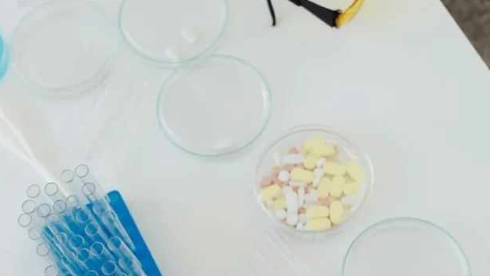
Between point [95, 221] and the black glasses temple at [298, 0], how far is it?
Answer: about 26.2 cm
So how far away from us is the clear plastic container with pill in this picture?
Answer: about 86.2 cm
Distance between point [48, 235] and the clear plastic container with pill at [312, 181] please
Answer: about 22.1 cm
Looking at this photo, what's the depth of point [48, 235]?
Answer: about 83.0 cm
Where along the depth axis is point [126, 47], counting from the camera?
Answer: about 92.4 cm
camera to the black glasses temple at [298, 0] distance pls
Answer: about 89.2 cm
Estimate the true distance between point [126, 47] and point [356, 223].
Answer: about 26.0 cm
